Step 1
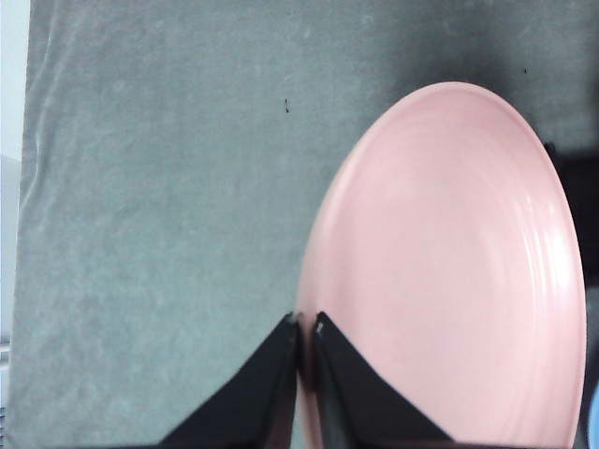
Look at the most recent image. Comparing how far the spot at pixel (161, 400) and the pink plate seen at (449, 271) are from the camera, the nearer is the pink plate seen at (449, 271).
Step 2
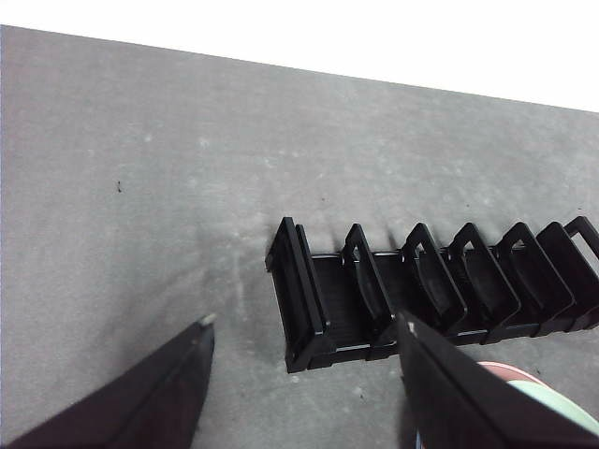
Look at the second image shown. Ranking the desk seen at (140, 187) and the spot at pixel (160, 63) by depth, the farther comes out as the spot at pixel (160, 63).
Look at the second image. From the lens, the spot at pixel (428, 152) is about 67.4 cm away.
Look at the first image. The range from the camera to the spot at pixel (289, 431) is 10.5 cm.
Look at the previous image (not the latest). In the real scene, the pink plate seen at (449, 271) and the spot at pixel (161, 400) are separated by 37.2 cm, point to point.
